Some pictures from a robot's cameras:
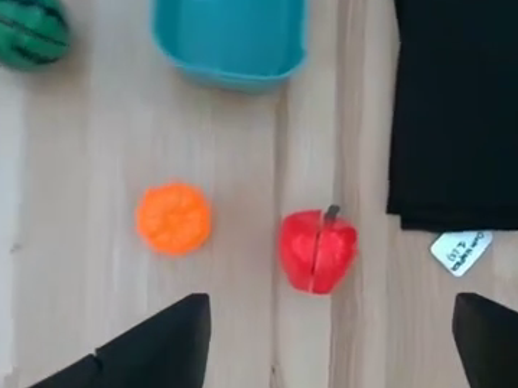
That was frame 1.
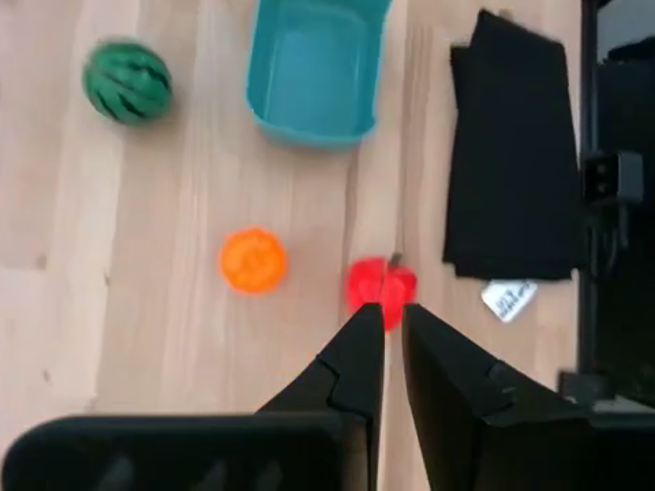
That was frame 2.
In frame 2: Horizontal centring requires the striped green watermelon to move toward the right.
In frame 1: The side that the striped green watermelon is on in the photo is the left.
